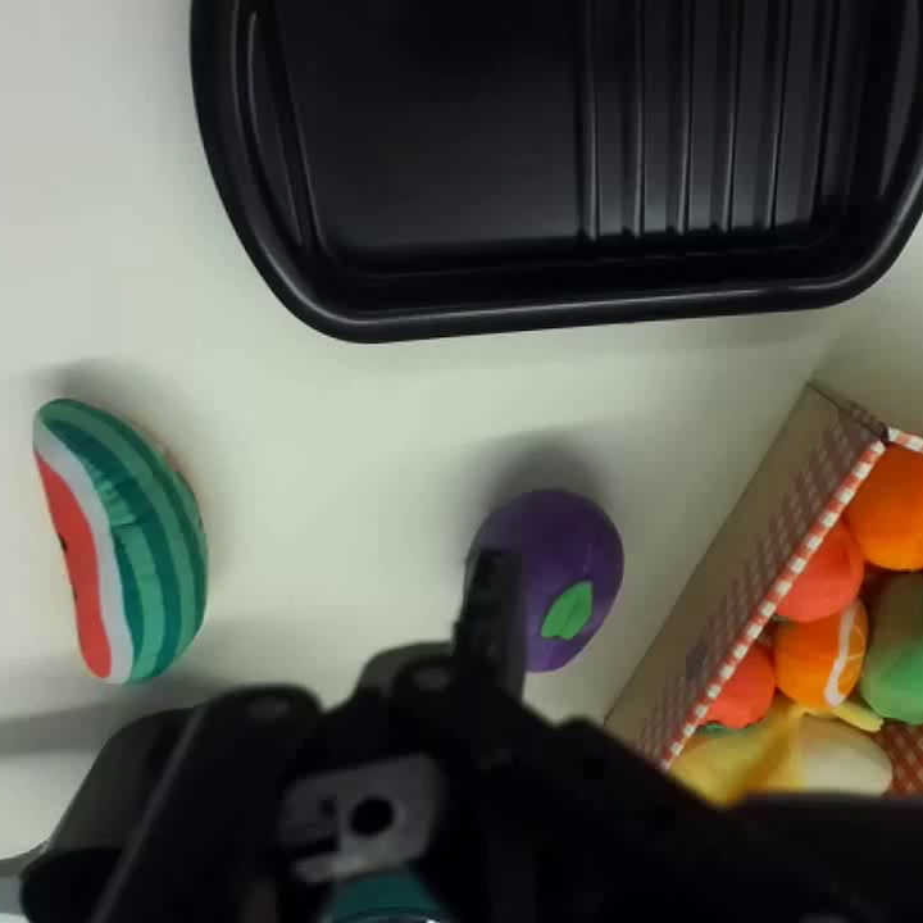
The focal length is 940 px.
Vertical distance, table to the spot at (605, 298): 0.02 metres
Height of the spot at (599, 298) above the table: 0.02 metres
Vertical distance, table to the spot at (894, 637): 0.05 metres
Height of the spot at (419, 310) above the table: 0.02 metres
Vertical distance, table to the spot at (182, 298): 0.00 metres
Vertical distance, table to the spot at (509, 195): 0.00 metres
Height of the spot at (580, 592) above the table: 0.09 metres
